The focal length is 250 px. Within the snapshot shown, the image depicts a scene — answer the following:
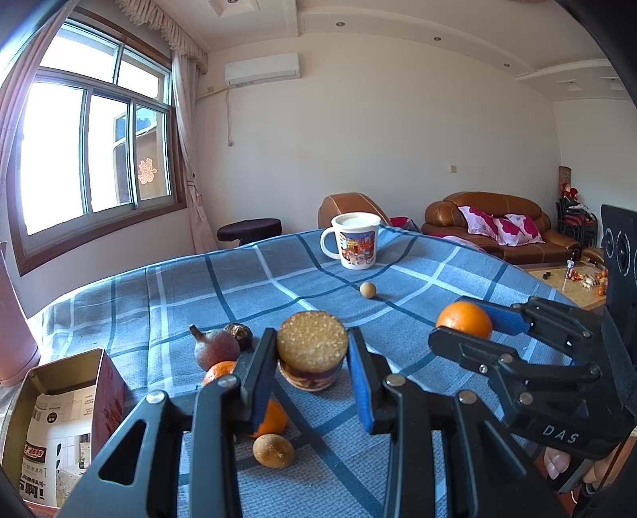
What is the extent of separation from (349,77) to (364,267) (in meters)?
2.586

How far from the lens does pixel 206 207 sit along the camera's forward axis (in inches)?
96.31

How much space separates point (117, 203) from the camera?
1.285 m

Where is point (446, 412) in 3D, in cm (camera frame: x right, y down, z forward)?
(4.5, 4.7, 6.3)

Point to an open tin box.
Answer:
(59, 422)

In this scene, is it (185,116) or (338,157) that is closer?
(185,116)

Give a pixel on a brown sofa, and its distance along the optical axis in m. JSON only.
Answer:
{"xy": [497, 207], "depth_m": 2.171}

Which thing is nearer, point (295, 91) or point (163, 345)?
point (163, 345)

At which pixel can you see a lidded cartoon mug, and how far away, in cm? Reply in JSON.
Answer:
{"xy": [355, 240], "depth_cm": 45.5}

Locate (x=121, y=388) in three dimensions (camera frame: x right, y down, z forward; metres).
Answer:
(-0.210, 0.127, 0.184)

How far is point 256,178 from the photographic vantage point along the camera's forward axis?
7.814ft

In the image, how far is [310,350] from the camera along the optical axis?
106 mm

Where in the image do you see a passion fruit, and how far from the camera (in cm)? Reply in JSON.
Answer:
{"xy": [217, 346], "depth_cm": 21.7}

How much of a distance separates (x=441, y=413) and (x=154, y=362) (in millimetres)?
300

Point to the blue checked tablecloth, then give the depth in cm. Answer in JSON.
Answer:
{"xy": [278, 287], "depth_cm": 43.2}

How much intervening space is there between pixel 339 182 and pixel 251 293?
88.93 inches

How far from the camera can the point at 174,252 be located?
6.341ft

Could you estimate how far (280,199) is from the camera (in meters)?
2.468

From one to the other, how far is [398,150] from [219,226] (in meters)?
2.131

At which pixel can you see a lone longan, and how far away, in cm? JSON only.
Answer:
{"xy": [366, 289], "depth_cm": 36.8}

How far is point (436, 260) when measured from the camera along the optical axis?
1.354ft

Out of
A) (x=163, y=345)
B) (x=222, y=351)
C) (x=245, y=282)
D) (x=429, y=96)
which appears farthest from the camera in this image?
(x=429, y=96)

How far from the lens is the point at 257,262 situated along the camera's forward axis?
18.73 inches
